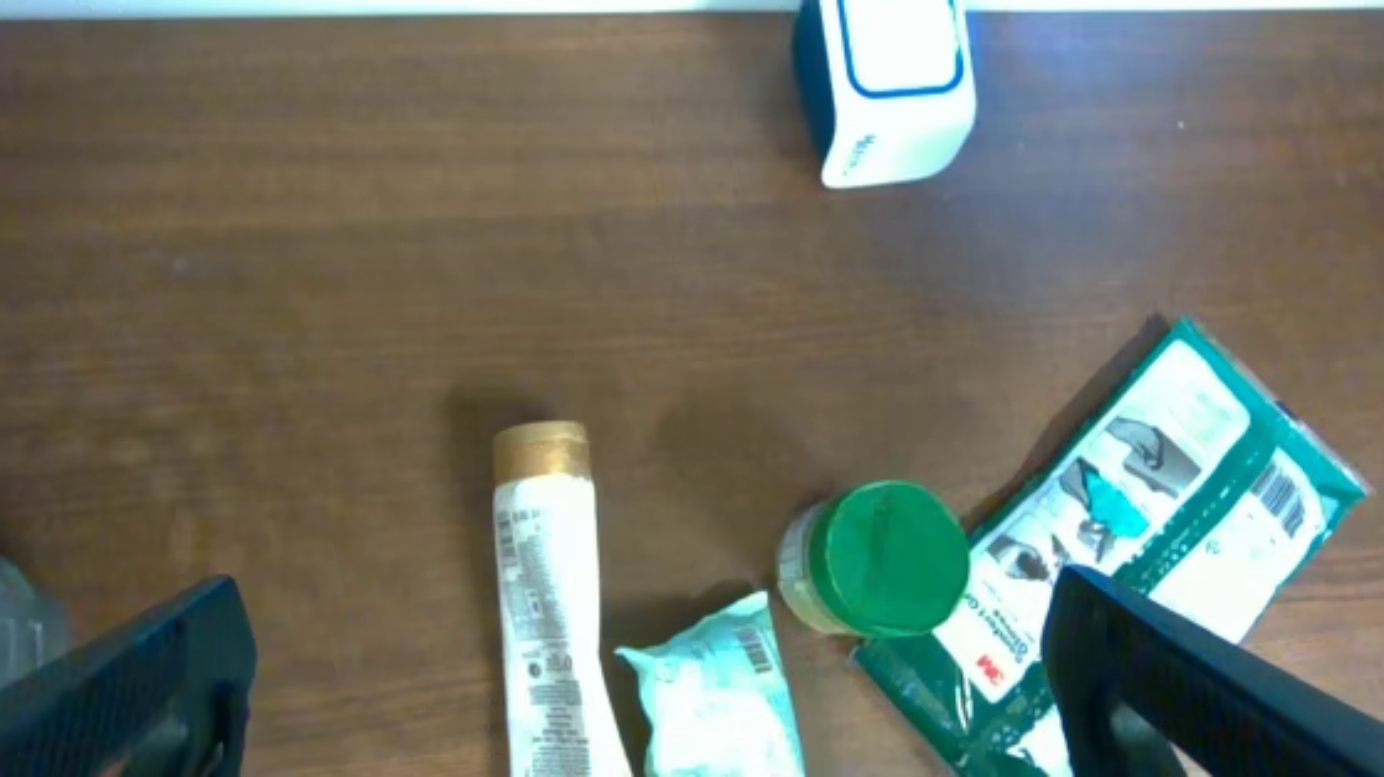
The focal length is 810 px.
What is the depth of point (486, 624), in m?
0.397
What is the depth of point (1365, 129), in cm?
59.0
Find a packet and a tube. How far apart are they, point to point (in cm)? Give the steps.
Packet: pixel (714, 689), depth ≈ 36.5 cm
Tube: pixel (555, 664), depth ≈ 35.6 cm
Gap in the image plane ≈ 7.3 cm
Depth gap = 36.5 − 35.6 = 0.9 cm
Straight-line distance = √(gap in the image plane² + depth gap²) = √(7.3² + 0.9²) = 7.4 cm
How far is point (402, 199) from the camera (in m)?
0.472
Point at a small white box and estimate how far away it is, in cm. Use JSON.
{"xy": [885, 72], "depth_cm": 46.1}
